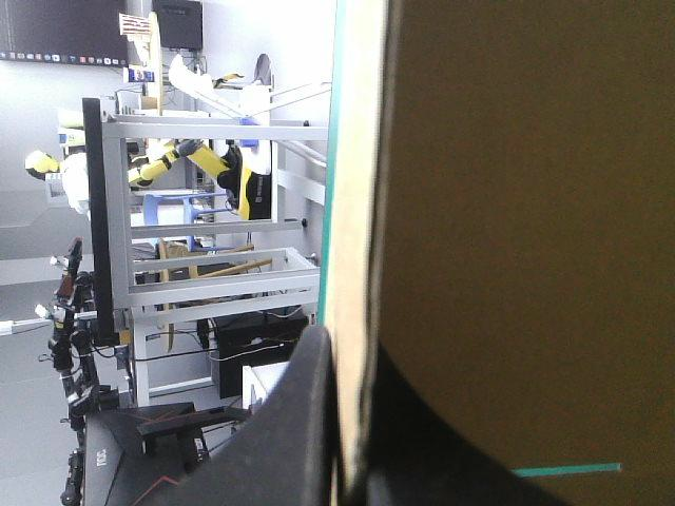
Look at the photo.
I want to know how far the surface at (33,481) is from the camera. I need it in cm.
Around 294.1 centimeters
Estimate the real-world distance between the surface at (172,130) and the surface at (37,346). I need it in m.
Around 2.987 meters
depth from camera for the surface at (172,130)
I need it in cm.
Around 171.8 centimeters
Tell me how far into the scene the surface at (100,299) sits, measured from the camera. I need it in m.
Around 1.635 meters
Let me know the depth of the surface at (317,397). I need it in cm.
Around 8.6 centimeters
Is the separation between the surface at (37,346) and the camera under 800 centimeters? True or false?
True
